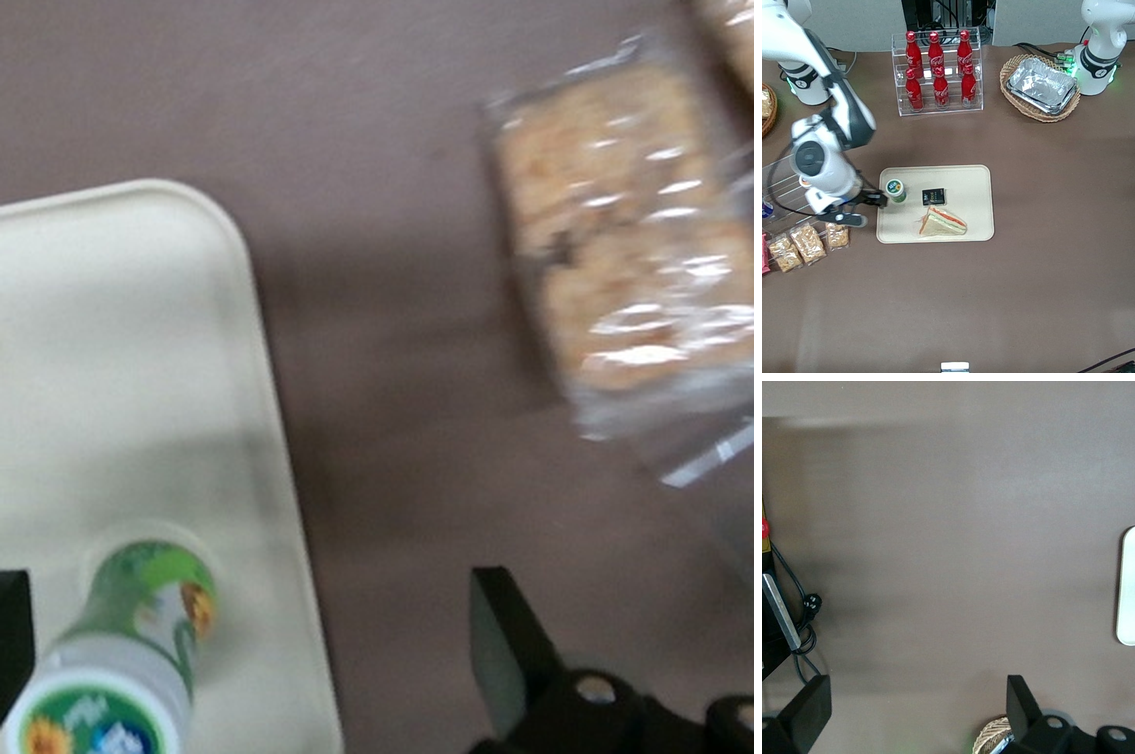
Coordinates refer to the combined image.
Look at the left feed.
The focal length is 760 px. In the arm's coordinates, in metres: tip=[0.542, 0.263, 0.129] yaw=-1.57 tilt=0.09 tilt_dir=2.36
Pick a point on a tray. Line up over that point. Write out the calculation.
Tray: pixel (63, 278)
Spot straight below the gripper: (305, 386)
Error right in the image ≈ -0.091 m
Error up in the image ≈ 0.044 m
Image right, in the arm's axes = (cos(yaw), sin(yaw)) = (cos(-1.57), sin(-1.57)) = (0.001, -1.000)
Image up, in the arm's axes = (-sin(yaw), cos(yaw)) = (1.000, 0.001)
Move = error right × image right + error up × image up = -0.091 × (0.001, -1.000) + 0.044 × (1.000, 0.001) = (0.044, 0.091) m
Goal = tip + move = (0.542, 0.263) + (0.044, 0.091) = (0.586, 0.354) m
Length of the move = √(0.044² + 0.091²) = 0.101 m
Lined up before the move (within 0.02 m)? 0.101 ≥ 0.02, so no
